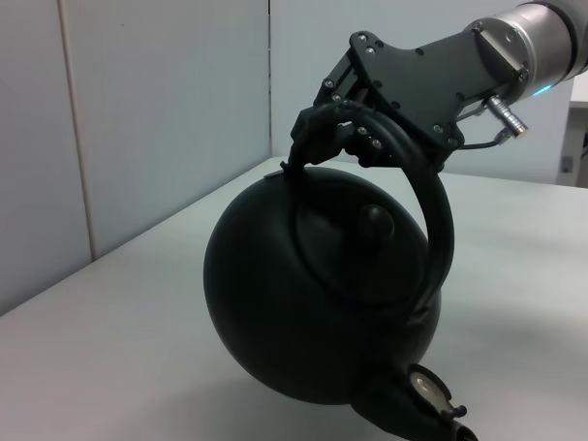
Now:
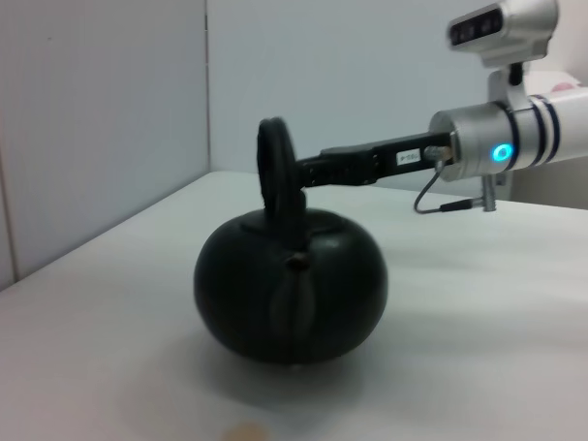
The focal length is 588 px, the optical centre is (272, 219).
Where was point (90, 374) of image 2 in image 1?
[168, 349]
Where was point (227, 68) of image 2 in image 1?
[289, 52]
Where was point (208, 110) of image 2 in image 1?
[270, 95]
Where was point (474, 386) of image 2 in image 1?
[550, 373]
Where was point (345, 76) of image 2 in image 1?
hidden
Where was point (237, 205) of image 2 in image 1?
hidden
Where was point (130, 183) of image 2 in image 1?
[196, 167]
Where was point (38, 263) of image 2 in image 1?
[112, 242]
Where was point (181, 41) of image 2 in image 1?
[246, 25]
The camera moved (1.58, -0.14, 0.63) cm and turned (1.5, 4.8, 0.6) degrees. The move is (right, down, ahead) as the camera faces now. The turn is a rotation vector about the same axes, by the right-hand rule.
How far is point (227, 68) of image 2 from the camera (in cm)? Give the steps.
In image 1: (289, 52)
Lens distortion: small
With the camera's turn undone = (289, 52) rotated by (-1.5, -4.8, -0.6) degrees = (238, 68)
Parallax in x = 238 - 227 = 11 px
Pixels from centre = 238 - 272 = -34 px
Depth = (focal length * move right - pixels from centre * move ahead) / parallax = (588 * 1.58 - (-34) * 0.63) / 11 = (929.04 - (-21.42)) / 11 = 950.46 / 11 = 86.4 cm
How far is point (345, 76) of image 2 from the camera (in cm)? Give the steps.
In image 1: hidden, so can't triangulate
Depth by eye: about 80.3 cm
